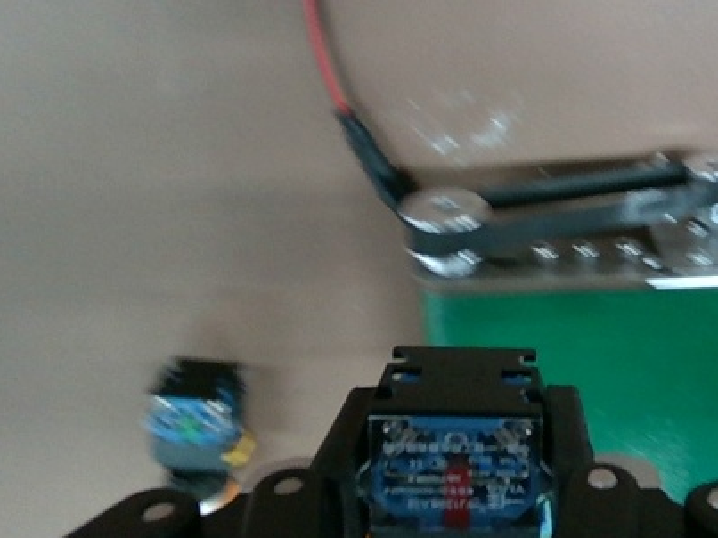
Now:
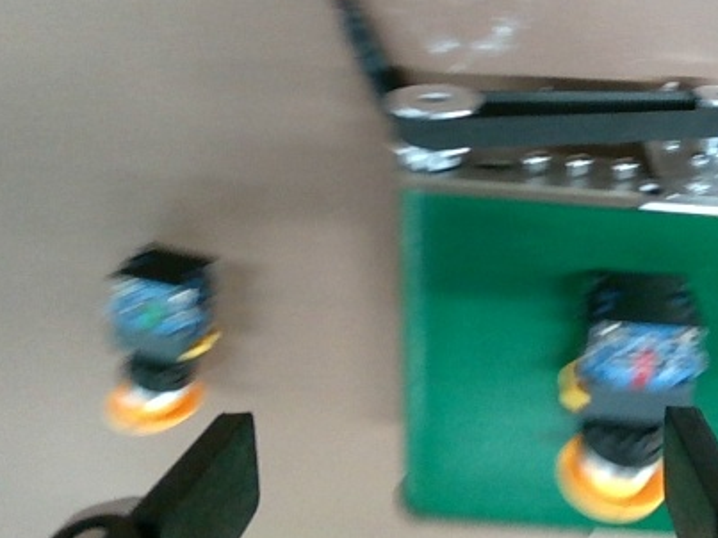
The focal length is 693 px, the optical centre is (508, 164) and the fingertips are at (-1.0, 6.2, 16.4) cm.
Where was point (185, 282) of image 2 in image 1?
[217, 396]
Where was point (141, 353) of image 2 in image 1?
[181, 466]
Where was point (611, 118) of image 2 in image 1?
[609, 203]
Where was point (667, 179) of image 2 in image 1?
[670, 252]
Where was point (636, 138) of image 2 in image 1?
[634, 218]
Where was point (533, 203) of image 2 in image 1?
[549, 295]
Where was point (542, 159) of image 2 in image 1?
[550, 247]
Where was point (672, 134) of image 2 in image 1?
[667, 210]
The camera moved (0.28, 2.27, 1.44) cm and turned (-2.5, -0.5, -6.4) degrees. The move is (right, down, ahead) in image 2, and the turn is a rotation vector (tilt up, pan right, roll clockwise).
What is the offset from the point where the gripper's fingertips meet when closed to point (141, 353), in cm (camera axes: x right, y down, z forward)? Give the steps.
Same point in image 1: (181, 466)
Lens distortion: small
With the camera's turn undone = (181, 466) rotated by (2.5, 0.5, 6.4) degrees = (164, 393)
Parallax in y = 393 - 353 = 40 px
Pixels from centre = 393 - 164 = 229 px
Depth = (focal length · move down - pixels from centre · move ahead) / parallax = (693 · 2.27 - 229 · 1.44) / 40 = (1573.11 - 329.76) / 40 = 1243.35 / 40 = 31.1 cm
Right of the camera ≈ -16.7 cm
Down from the camera ≈ 8.5 cm
Offset = (right, down, depth) - fingertips = (-16.7, 8.5, 31.1) - (-1.0, 6.2, 16.4) = (-15.7, 2.3, 14.7) cm
Between the fingers? no
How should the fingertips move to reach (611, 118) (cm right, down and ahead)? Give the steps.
Same point in image 1: (609, 203)
Lens distortion: small
With the camera's turn undone = (609, 203) rotated by (2.5, 0.5, 6.4) degrees = (612, 184)
Parallax in y = 184 - 118 = 66 px
Pixels from centre = 184 - 164 = 20 px
Depth = (focal length · move down - pixels from centre · move ahead) / parallax = (693 · 2.27 - 20 · 1.44) / 66 = (1573.11 - 28.8) / 66 = 1544.31 / 66 = 23.4 cm
Right of the camera = (x - centre x) · depth / focal length = (611 - 508) · 23.4 / 693 = 3.5 cm
Down from the camera = (y - centre y) · depth / focal length = (118 - 164) · 23.4 / 693 = -1.6 cm
Offset = (right, down, depth) - fingertips = (3.5, -1.6, 23.4) - (-1.0, 6.2, 16.4) = (4.5, -7.8, 7.0) cm
Between the fingers? no
